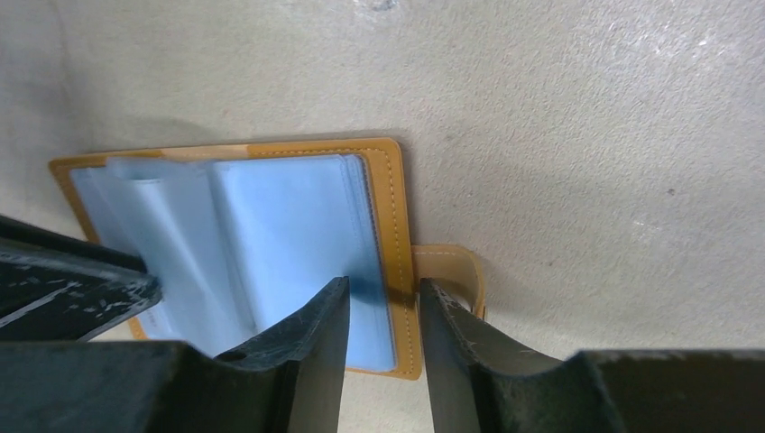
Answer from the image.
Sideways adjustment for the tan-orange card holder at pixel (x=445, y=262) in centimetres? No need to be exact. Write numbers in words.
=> right two centimetres
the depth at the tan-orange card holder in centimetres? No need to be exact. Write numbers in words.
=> fifteen centimetres
